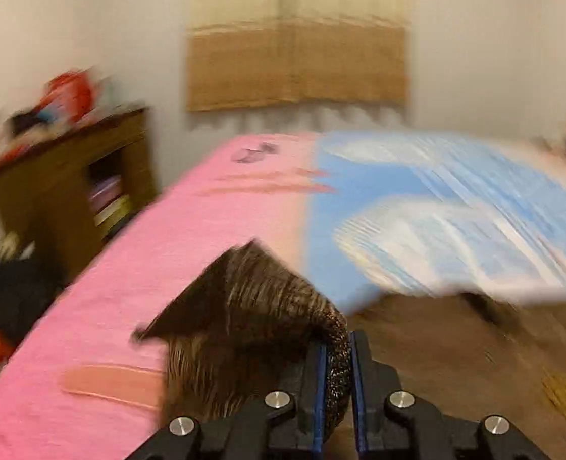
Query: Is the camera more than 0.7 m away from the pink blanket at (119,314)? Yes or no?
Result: No
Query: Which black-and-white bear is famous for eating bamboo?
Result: The giant panda
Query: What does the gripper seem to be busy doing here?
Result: Lifting or folding brown fabric
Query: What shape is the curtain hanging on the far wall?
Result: Rectangular
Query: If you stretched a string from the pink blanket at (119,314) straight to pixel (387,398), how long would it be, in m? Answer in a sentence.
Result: The pink blanket at (119,314) and pixel (387,398) sit about 0.313 m from each other.
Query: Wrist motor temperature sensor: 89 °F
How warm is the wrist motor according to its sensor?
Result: 89 °F
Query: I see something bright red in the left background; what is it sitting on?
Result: A brown wooden desk or cabinet
